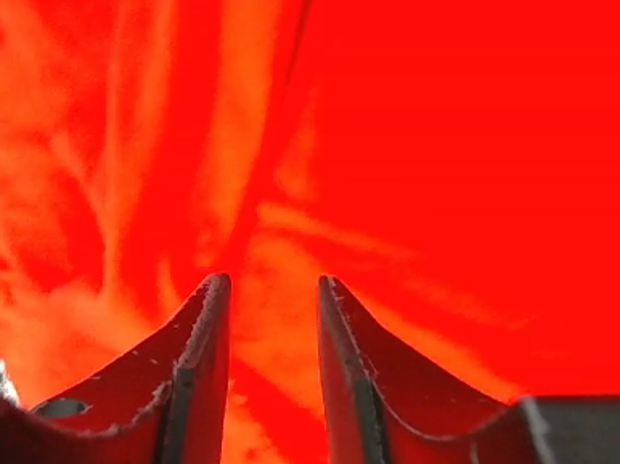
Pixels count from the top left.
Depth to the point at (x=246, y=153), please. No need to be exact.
207 mm
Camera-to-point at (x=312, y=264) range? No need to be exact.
213 mm
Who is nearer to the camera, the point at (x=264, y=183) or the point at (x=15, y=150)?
the point at (x=264, y=183)
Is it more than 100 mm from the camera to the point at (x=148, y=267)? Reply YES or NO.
YES
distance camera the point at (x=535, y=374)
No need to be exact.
189 mm
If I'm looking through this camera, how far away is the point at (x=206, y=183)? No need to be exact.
216 mm
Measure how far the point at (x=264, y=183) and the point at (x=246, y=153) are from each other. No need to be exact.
12 mm
